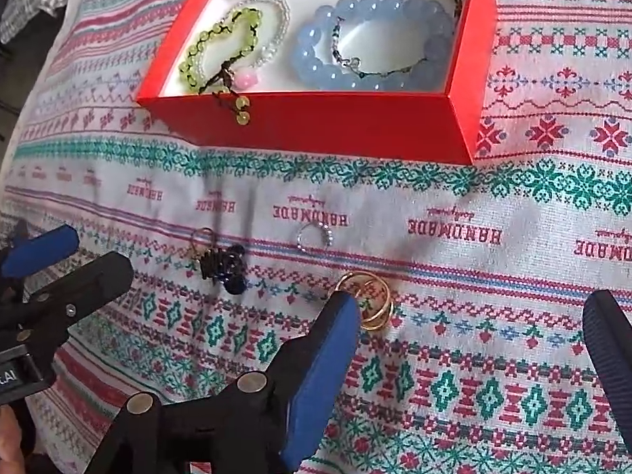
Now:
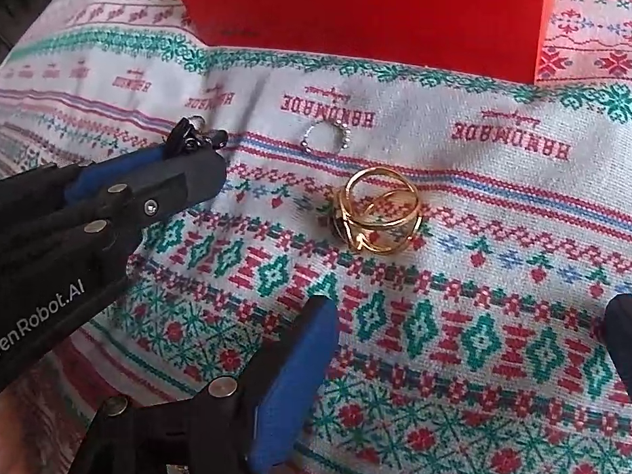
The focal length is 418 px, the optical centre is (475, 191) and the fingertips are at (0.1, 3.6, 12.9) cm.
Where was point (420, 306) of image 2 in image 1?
[402, 366]
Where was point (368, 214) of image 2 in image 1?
[358, 296]
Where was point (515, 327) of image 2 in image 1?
[468, 379]
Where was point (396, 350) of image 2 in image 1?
[389, 397]
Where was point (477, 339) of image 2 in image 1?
[441, 389]
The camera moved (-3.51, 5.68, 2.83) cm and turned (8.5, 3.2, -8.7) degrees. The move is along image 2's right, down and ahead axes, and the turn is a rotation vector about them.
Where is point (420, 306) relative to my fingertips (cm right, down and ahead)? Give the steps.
Match in image 1: (402, 366)
Lens distortion: too large to triangulate
Depth: about 11.8 cm
Right of the camera: about -1.6 cm
Down from the camera: about 3.4 cm
From the fingertips = (right, down, depth) - fingertips = (-1.6, 3.4, 11.8) - (0.1, 3.6, 12.9) = (-1.7, -0.2, -1.1) cm
If I closed now, would that point be between the fingertips? yes
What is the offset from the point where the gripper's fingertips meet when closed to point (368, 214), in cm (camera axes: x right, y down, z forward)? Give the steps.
Match in image 1: (358, 296)
Lens distortion: small
With the camera's turn undone = (358, 296) rotated by (-8.5, -3.2, 8.7) degrees = (306, 345)
Shift in y = 345 - 214 = 131 px
Pixels from centre = 345 - 191 = 154 px
Depth = (focal length * move down - pixels from centre * move ahead) / shift = (418 * 5.68 - 154 * 2.83) / 131 = (2374.24 - 435.82) / 131 = 1938.42 / 131 = 14.8 cm
Right of the camera = (x - centre x) * depth / focal length = (368 - 475) * 14.8 / 418 = -3.8 cm
Down from the camera = (y - centre y) * depth / focal length = (214 - 191) * 14.8 / 418 = 0.8 cm
From the fingertips = (right, down, depth) - fingertips = (-3.8, 0.8, 14.8) - (0.1, 3.6, 12.9) = (-3.9, -2.8, 1.9) cm
If I closed now, would that point be between the fingertips? no
